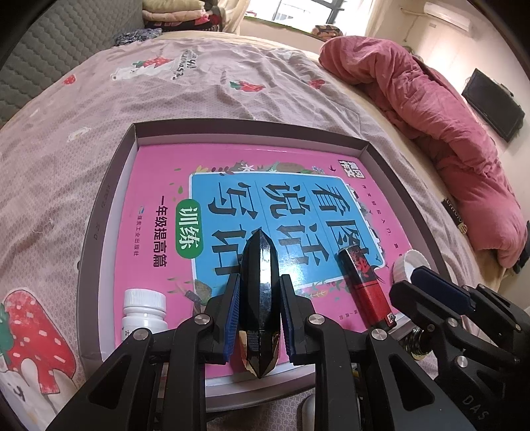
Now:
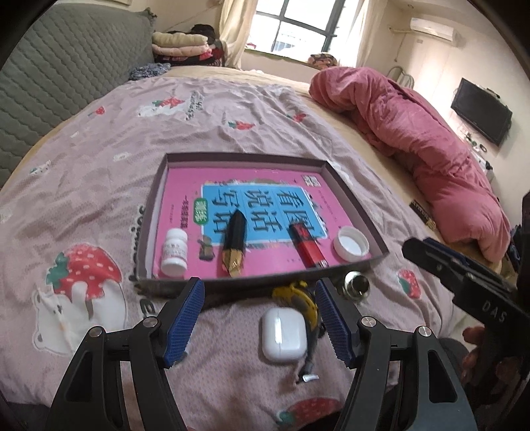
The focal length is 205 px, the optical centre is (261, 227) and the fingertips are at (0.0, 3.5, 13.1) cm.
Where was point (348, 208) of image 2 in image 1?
[401, 213]
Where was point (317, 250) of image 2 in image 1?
[381, 295]
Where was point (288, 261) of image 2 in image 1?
[341, 317]
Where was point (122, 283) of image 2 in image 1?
[76, 375]
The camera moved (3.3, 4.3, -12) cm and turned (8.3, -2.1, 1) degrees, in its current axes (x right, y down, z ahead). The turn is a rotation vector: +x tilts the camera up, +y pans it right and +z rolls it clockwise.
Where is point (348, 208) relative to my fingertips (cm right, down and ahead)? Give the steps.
Match in image 1: (401, 213)
Lens distortion: too large to triangulate
Depth ≈ 32.0 cm
Right of the camera ≈ 14.6 cm
Down from the camera ≈ -3.2 cm
From the fingertips = (right, down, depth) − fingertips = (14.6, -3.2, 32.0) − (0.0, 3.5, 13.1) = (14.6, -6.7, 18.9) cm
Is that point where the fingertips would close? no
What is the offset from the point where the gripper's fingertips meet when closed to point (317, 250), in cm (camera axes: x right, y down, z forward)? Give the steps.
Match in image 1: (381, 295)
Lens distortion: too large to triangulate
Depth ≈ 24.4 cm
Right of the camera ≈ 6.9 cm
Down from the camera ≈ 2.8 cm
From the fingertips = (right, down, depth) − fingertips = (6.9, 2.8, 24.4) − (0.0, 3.5, 13.1) = (6.9, -0.7, 11.3) cm
Is that point where the fingertips would close? no
